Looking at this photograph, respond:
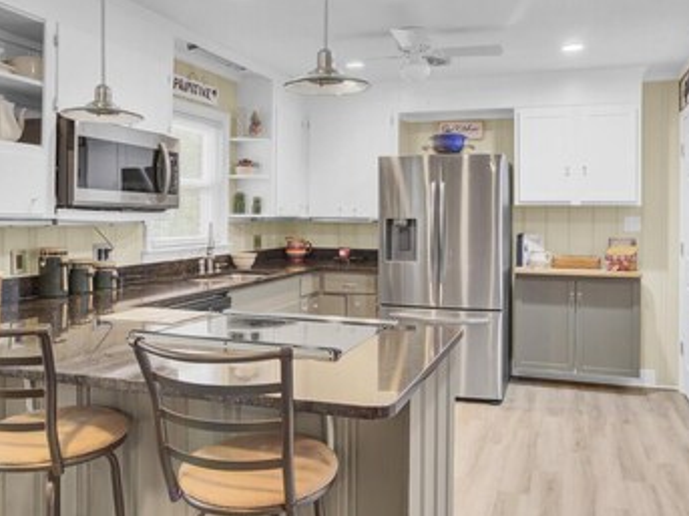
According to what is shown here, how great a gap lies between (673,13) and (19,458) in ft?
12.2

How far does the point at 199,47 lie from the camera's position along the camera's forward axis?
159 inches

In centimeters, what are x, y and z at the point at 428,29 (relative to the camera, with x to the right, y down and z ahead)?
(54, -145, 373)

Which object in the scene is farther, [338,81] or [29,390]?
[338,81]

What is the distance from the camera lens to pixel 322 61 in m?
2.25

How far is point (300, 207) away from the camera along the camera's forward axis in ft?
17.5

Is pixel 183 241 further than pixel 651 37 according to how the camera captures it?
Yes

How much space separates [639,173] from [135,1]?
12.3 ft

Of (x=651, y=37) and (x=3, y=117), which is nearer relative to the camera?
(x=3, y=117)

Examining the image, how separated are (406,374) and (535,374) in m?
3.63

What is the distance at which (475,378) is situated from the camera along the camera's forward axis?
178 inches

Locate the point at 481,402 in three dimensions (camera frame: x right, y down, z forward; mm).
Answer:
(1024, 1063, 4543)

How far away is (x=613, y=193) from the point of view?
467 cm

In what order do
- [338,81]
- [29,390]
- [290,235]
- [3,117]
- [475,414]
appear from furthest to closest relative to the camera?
[290,235], [475,414], [3,117], [338,81], [29,390]

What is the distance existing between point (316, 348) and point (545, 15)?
2569mm

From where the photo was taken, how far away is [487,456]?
3509mm

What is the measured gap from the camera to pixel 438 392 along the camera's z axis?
206 centimetres

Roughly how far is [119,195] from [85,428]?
166cm

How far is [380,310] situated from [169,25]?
2.54 meters

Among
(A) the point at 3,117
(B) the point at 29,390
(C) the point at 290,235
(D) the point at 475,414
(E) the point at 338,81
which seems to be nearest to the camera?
(B) the point at 29,390

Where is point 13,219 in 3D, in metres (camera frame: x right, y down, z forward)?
(-1.44, -0.17, 2.76)

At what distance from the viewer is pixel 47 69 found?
2.82 meters

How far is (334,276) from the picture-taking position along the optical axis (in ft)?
17.0
